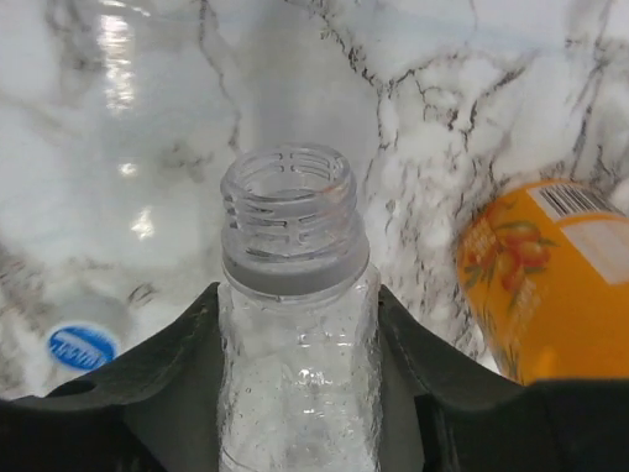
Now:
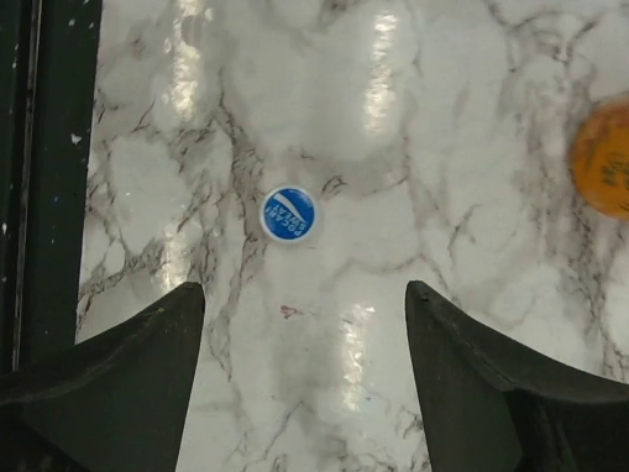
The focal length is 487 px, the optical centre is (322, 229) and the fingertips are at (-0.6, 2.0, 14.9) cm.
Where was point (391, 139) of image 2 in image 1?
[210, 239]
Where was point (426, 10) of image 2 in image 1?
[241, 62]
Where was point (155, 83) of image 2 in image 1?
out of view
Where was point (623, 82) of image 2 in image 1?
[547, 154]
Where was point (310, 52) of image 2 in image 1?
[64, 137]
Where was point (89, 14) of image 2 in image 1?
out of view
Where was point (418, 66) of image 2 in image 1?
[236, 146]
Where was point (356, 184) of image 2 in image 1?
[173, 290]
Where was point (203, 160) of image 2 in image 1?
out of view
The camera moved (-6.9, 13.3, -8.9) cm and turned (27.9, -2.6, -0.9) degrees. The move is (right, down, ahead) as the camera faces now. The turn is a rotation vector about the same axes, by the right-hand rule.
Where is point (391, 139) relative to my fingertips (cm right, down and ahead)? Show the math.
Same point in image 1: (210, 239)
Lens distortion: small
With the camera's turn undone = (210, 239) rotated by (-27.9, 2.6, 0.9) degrees = (217, 496)
Shift in y = 496 − 139 = 357 px
Pixels from centre = 496 − 229 = 267 px
Depth = (focal length × move down − pixels from centre × move ahead) ÷ shift = (487 × 13.3 − 267 × (-8.9)) ÷ 357 = (6477.1 − (-2376.3)) ÷ 357 = 8853.4 ÷ 357 = 24.8 cm
Right of the camera = (x − centre x) × depth ÷ focal length = (391 − 322) × 24.8 ÷ 487 = 3.5 cm
Down from the camera = (y − centre y) × depth ÷ focal length = (139 − 229) × 24.8 ÷ 487 = -4.6 cm
Offset = (right, down, depth) − fingertips = (3.5, -4.6, 24.8) − (-0.6, 2.0, 14.9) = (4.1, -6.6, 9.9) cm
Would the fingertips close on that exact spot? no
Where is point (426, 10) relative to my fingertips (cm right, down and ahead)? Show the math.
Same point in image 1: (241, 62)
Lens distortion: small
With the camera's turn undone = (241, 62) rotated by (-27.9, 2.6, 0.9) degrees = (268, 305)
Shift in y = 305 − 10 = 295 px
Pixels from centre = 305 − 229 = 76 px
Depth = (focal length × move down − pixels from centre × move ahead) ÷ shift = (487 × 13.3 − 76 × (-8.9)) ÷ 295 = (6477.1 − (-676.4)) ÷ 295 = 7153.5 ÷ 295 = 24.2 cm
Right of the camera ≈ 5.3 cm
Down from the camera ≈ -11.1 cm
Offset = (right, down, depth) − fingertips = (5.3, -11.1, 24.2) − (-0.6, 2.0, 14.9) = (5.9, -13.1, 9.3) cm
Would the fingertips close on that exact spot? no
